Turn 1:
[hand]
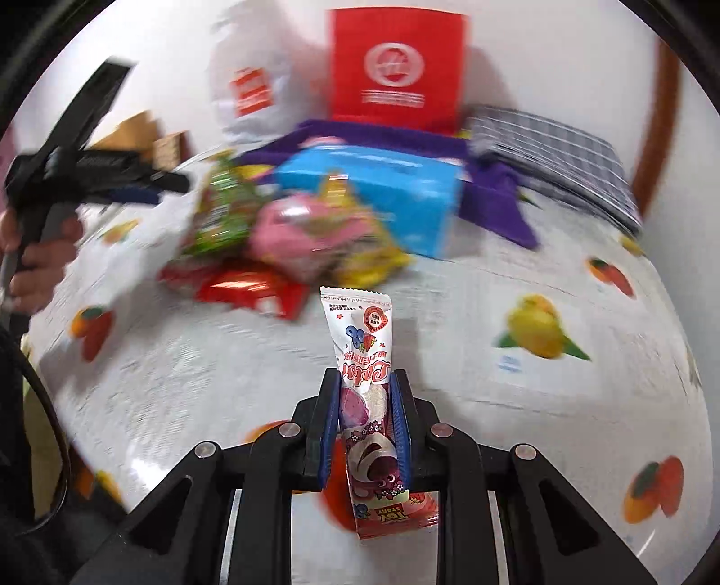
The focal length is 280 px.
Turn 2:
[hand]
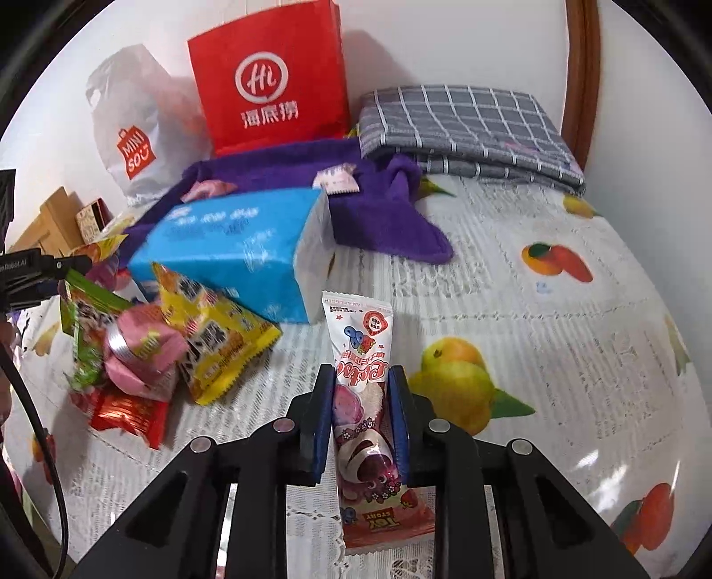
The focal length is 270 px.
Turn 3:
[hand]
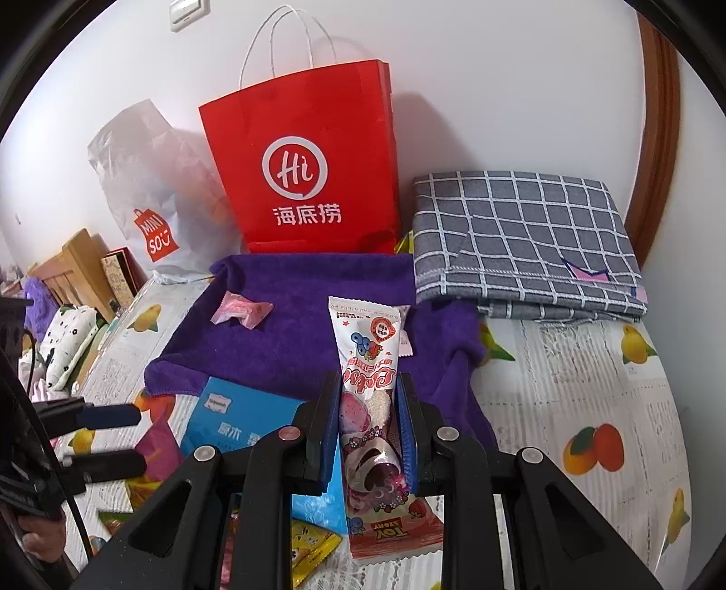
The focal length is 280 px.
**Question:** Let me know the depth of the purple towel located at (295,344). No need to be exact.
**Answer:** I'd say 0.30 m.

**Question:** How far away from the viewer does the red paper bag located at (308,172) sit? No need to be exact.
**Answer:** The red paper bag located at (308,172) sits about 0.29 m away.

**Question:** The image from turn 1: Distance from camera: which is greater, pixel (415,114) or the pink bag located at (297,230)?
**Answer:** I'd go with pixel (415,114).

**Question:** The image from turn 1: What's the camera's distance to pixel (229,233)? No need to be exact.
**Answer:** Close to 0.15 m.

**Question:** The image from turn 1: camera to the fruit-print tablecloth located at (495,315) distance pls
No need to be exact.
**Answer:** I'd estimate 0.18 m.

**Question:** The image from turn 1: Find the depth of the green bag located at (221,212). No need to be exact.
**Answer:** Close to 0.16 m.

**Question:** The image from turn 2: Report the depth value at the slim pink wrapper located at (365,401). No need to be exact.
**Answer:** The depth is 0.11 m.

